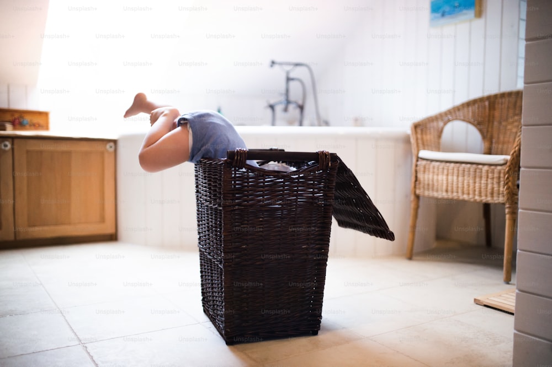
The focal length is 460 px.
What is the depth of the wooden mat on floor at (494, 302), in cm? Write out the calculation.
Endpoints: (473, 301), (515, 292)
Actual size ≈ 16.7 cm
Apparent size = √((515 - 473)² + (301 - 292)²) = 43 px
Depth = focal length × actual size / apparent size = 460 × 16.7 / 43 = 178.7 cm
